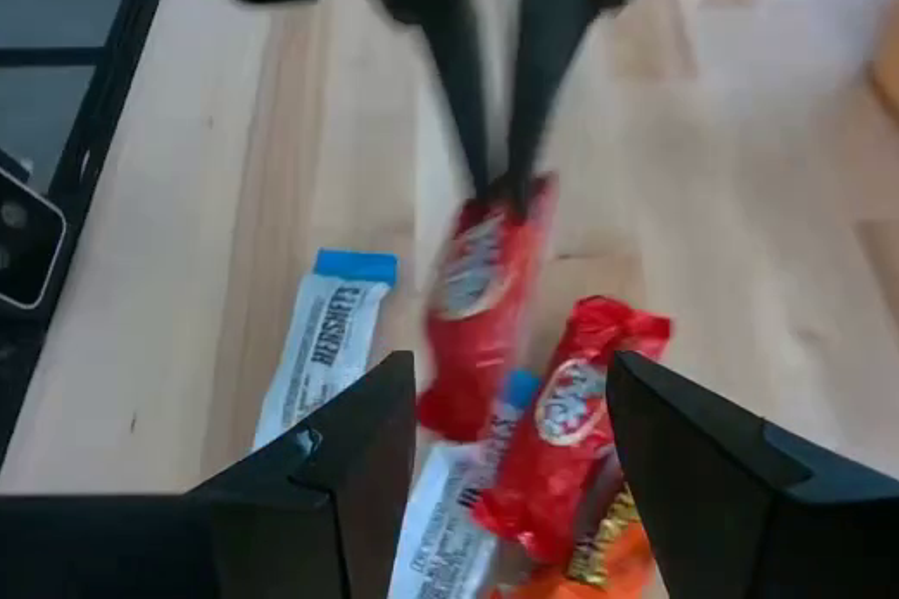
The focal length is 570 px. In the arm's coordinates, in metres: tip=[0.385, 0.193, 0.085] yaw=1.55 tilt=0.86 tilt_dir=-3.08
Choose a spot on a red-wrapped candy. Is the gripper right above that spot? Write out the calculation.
Red-wrapped candy: pixel (523, 510)
Spot straight below the gripper: (528, 455)
Gap right in the image ≈ -0.002 m
Gap up in the image ≈ -0.015 m
Image right, in the arm's axes = (cos(yaw), sin(yaw)) = (cos(1.55), sin(1.55)) = (0.021, 1.000)
Image up, in the arm's axes = (-sin(yaw), cos(yaw)) = (-1.000, 0.021)
Move = gap right × image right + gap up × image up = -0.002 × (0.021, 1.000) + (-0.015) × (-1.000, 0.021) = (0.015, -0.002) m
Goal = tip + move = (0.385, 0.193) + (0.015, -0.002) = (0.400, 0.191) m
Distance to move = √(0.015² + (-0.002)²) = 0.015 m
Lined up (within 0.02 m)? 0.015 < 0.02, so yes
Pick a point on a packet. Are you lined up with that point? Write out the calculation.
Packet: pixel (497, 245)
Spot straight below the gripper: (528, 455)
Gap right in the image ≈ -0.006 m
Gap up in the image ≈ 0.038 m
Image right, in the arm's axes = (cos(yaw), sin(yaw)) = (cos(1.55), sin(1.55)) = (0.021, 1.000)
Image up, in the arm's axes = (-sin(yaw), cos(yaw)) = (-1.000, 0.021)
Move = gap right × image right + gap up × image up = -0.006 × (0.021, 1.000) + 0.038 × (-1.000, 0.021) = (-0.038, -0.005) m
Goal = tip + move = (0.385, 0.193) + (-0.038, -0.005) = (0.347, 0.188) m
Distance to move = √((-0.038)² + (-0.005)²) = 0.038 m
Lined up (within 0.02 m)? 0.038 ≥ 0.02, so no
